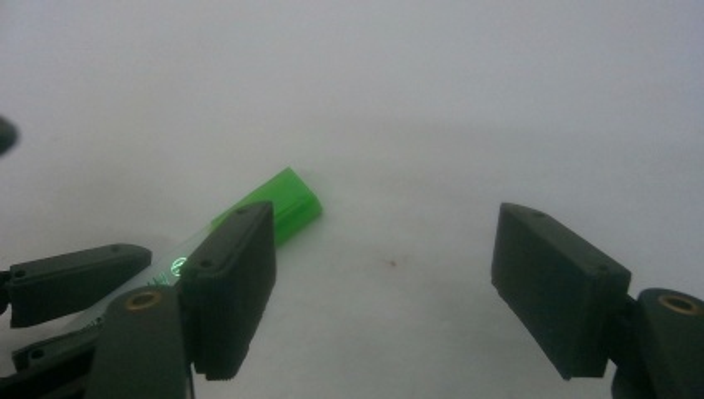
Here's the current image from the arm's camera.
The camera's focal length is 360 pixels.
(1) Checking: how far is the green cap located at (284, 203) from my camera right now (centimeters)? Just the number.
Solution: 15.0
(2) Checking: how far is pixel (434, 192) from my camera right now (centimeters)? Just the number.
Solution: 15.3
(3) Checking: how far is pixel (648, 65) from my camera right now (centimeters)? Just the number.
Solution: 16.8
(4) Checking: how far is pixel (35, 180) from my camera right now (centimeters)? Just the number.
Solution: 19.1
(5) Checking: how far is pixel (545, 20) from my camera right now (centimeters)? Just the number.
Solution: 19.2
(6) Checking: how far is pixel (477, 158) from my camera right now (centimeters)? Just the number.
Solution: 15.8
